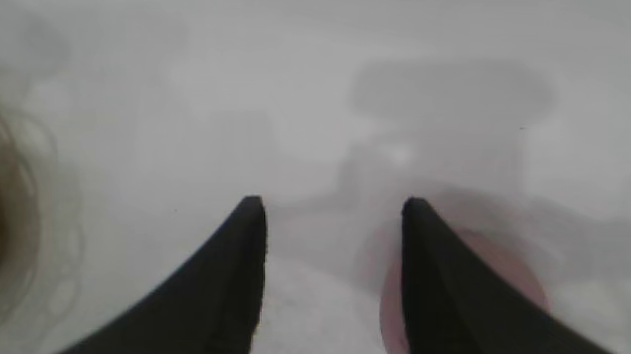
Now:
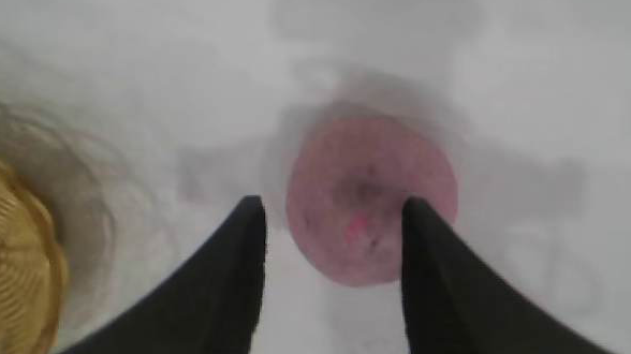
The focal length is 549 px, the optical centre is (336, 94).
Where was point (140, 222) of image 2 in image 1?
hidden
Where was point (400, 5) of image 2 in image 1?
[474, 123]
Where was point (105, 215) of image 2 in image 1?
hidden
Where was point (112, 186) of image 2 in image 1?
hidden
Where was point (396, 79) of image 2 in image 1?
[476, 194]
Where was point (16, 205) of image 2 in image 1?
hidden
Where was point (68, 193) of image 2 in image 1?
hidden
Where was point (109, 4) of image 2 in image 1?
[212, 138]
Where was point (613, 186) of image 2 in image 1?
out of view
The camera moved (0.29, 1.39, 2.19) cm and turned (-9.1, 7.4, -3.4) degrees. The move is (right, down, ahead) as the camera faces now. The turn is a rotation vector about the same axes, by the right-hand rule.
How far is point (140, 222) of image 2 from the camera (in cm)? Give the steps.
Same point in image 1: hidden, so can't triangulate
Estimated depth: about 25.3 cm
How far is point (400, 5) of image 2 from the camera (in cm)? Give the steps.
Same point in image 1: (474, 123)
Lens distortion: small
Without the rotation = (474, 123) rotated by (9.1, -7.4, 3.4) degrees = (401, 42)
Shift in y = 42 - 5 = 37 px
Pixels from centre = 42 - 94 = -52 px
Depth = (focal length * move down - pixels from centre * move ahead) / shift = (549 * 1.39 - (-52) * 2.19) / 37 = (763.11 - (-113.88)) / 37 = 876.99 / 37 = 23.7 cm
